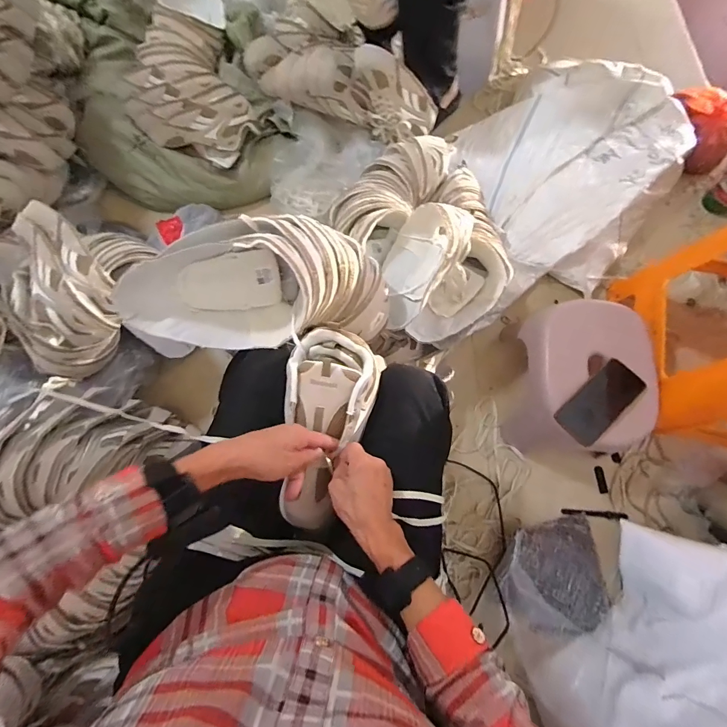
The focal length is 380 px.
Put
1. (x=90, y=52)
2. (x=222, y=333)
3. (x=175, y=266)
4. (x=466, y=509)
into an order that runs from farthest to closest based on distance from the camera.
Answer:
1. (x=90, y=52)
2. (x=466, y=509)
3. (x=222, y=333)
4. (x=175, y=266)

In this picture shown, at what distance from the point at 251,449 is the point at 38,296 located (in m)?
0.582

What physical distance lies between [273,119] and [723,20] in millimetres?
1649

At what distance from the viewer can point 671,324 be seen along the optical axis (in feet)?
3.101

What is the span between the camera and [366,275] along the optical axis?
2.041 feet

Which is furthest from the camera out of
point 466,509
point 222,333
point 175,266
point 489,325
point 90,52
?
point 90,52

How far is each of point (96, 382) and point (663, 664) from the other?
116.0 cm

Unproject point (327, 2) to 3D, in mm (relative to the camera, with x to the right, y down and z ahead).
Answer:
(-120, -1207, 1266)

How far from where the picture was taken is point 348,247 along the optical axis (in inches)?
23.69

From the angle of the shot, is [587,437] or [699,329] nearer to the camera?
[587,437]

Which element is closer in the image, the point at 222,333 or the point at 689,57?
the point at 222,333

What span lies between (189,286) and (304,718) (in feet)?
1.527

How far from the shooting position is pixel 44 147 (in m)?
0.926

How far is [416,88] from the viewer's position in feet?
2.884

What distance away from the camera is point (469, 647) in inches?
13.36

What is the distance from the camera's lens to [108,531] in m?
0.301

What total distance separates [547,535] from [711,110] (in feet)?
3.617

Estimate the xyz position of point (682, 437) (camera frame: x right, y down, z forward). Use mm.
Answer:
(685, 160, 812)

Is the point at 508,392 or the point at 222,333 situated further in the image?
the point at 508,392

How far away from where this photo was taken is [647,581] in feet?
2.233

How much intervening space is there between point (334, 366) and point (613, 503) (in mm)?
747

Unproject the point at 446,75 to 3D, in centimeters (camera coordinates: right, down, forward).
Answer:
(20.8, -72.4, 95.0)

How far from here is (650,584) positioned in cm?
67.6
